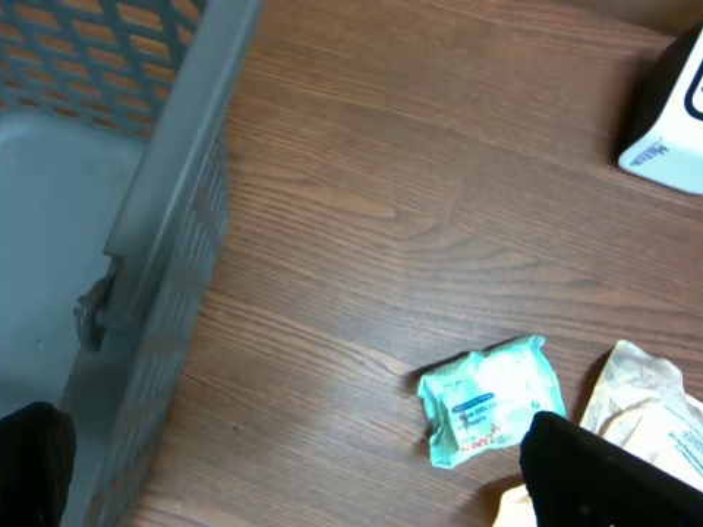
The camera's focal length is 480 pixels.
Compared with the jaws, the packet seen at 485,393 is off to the right.
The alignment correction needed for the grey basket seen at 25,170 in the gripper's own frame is 22.6 cm to the left and 3.2 cm down.
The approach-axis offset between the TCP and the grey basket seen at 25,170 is 32.2 cm.
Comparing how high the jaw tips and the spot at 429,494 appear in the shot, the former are higher.
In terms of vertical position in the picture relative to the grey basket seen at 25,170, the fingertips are further down.
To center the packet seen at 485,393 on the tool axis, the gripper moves 14.9 cm to the right and 17.8 cm down.
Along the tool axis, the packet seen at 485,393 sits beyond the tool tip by 21.5 cm.
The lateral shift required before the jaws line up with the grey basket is 22.6 cm to the left.
